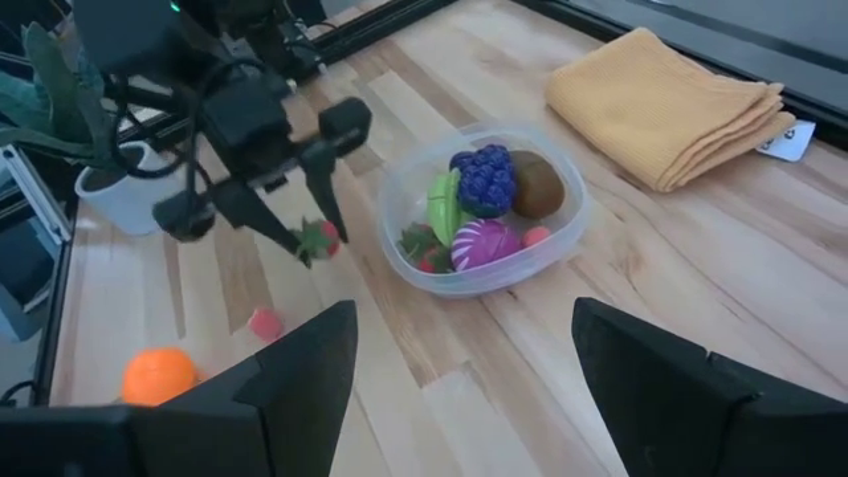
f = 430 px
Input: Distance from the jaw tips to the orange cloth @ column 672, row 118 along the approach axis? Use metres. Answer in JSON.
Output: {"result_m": 0.311}
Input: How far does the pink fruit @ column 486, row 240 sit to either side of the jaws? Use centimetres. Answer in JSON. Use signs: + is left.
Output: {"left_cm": -3.5}
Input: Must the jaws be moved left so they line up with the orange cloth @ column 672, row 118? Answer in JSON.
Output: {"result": false}
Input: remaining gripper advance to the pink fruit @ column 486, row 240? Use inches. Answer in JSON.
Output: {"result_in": 8.4}
